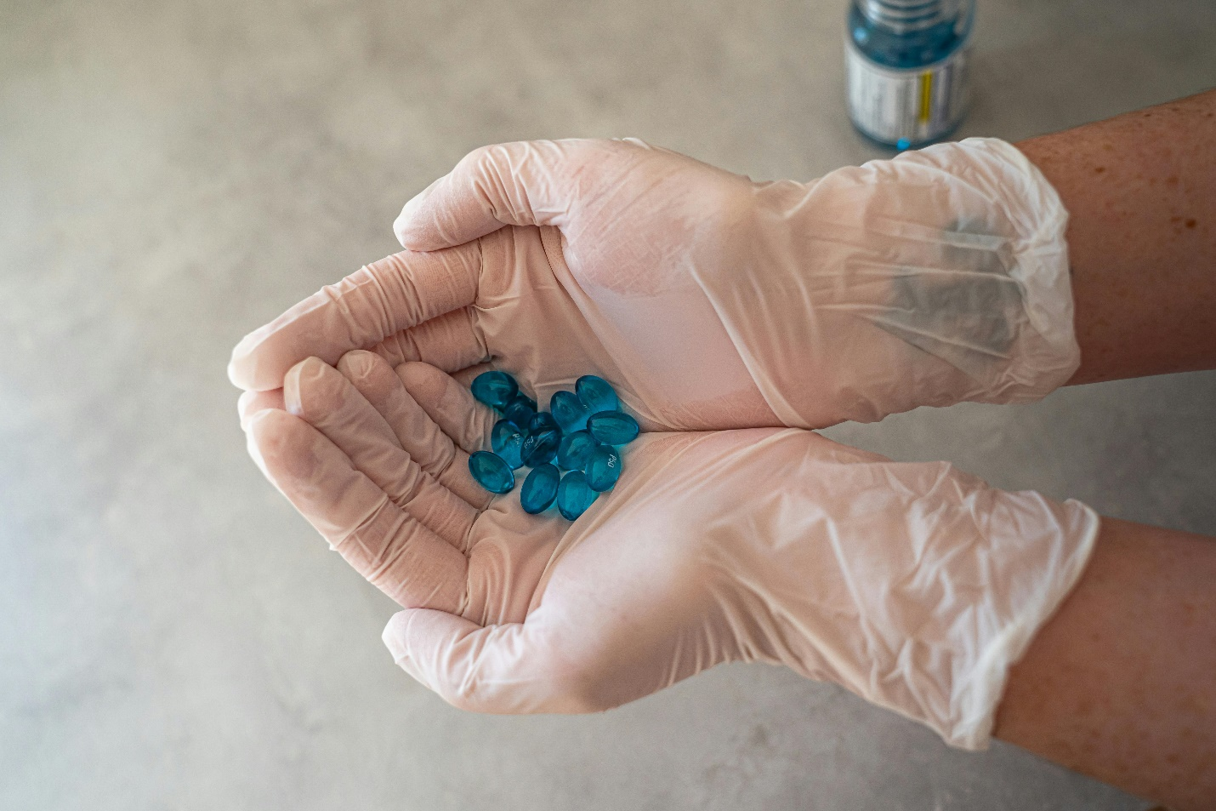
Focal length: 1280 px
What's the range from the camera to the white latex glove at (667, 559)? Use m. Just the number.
0.344

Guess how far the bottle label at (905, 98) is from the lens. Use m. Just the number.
0.458

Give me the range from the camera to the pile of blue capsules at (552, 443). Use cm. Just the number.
38.5

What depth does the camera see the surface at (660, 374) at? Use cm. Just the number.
38.5

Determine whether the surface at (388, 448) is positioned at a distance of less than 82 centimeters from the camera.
yep

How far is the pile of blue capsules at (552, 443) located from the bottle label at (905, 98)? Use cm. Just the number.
18.8

